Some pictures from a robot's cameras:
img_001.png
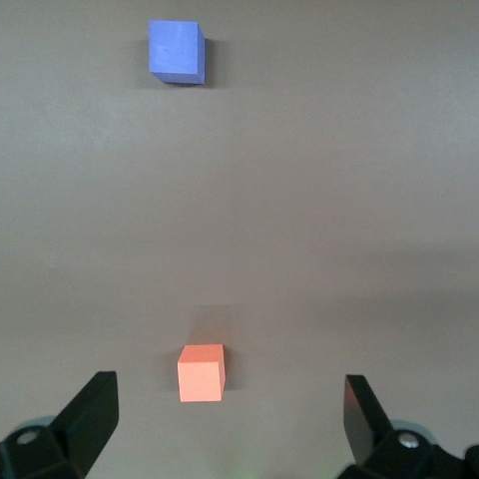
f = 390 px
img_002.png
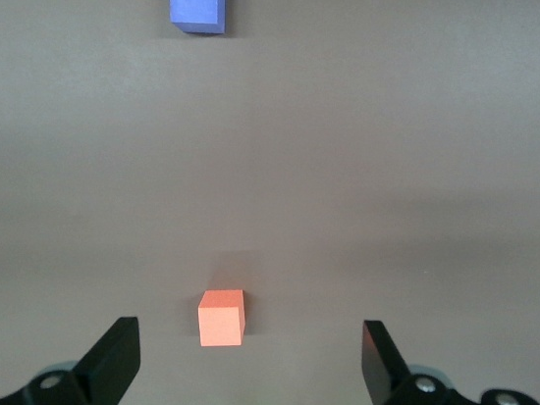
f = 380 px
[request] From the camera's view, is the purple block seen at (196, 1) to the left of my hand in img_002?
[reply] Yep
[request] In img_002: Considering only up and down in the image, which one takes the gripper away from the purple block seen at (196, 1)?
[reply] Down
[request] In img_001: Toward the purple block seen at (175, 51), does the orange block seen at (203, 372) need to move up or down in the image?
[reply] Up
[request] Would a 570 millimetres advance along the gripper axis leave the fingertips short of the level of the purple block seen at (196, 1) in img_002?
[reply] Nope
